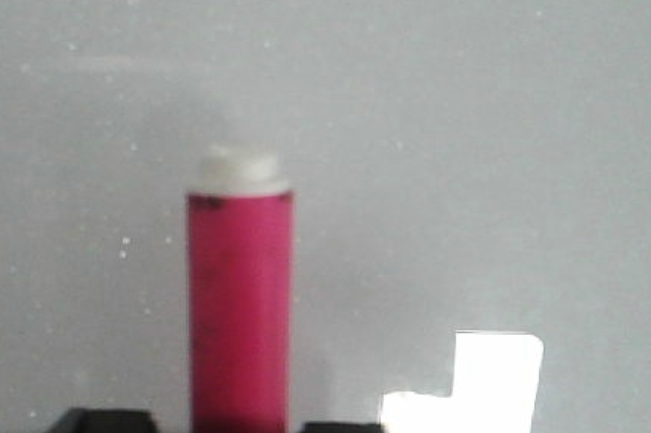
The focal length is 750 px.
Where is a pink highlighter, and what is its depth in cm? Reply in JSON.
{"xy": [238, 198], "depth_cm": 9.4}
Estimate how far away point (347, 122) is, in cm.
11.6
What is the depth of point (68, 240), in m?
0.116
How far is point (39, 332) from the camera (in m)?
0.119
